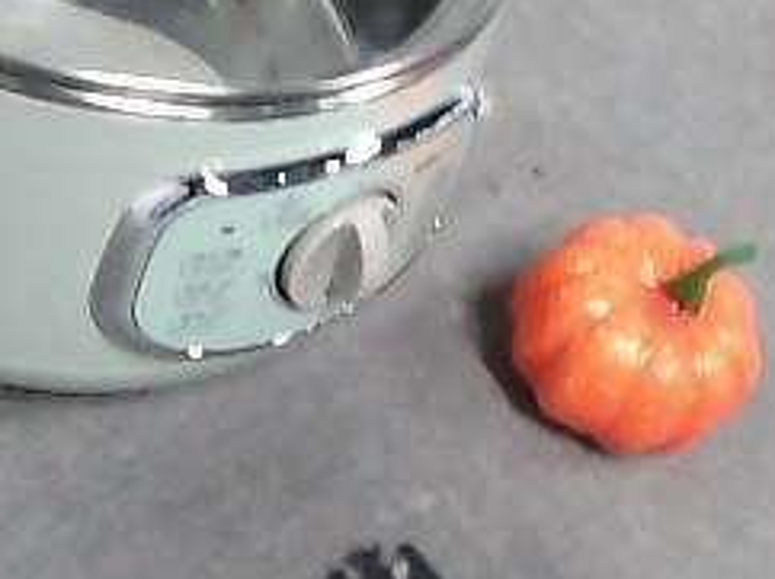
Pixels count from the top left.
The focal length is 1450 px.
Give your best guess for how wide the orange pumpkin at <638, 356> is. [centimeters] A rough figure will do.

8

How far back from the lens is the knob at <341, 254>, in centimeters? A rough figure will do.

41

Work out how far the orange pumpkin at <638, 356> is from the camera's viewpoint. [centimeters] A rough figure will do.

46

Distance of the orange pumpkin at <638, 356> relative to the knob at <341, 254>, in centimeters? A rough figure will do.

11

